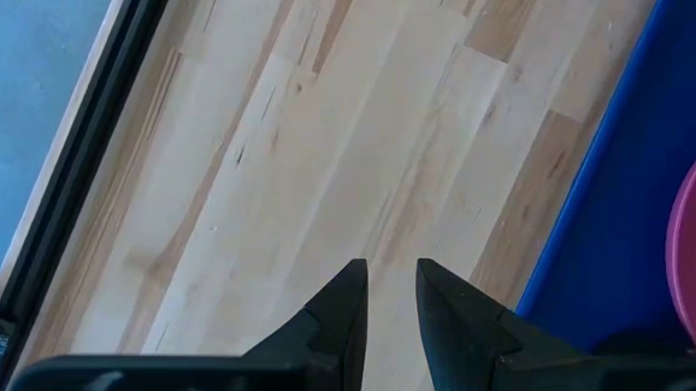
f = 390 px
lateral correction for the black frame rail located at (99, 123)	left
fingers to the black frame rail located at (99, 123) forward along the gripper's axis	0.227 m
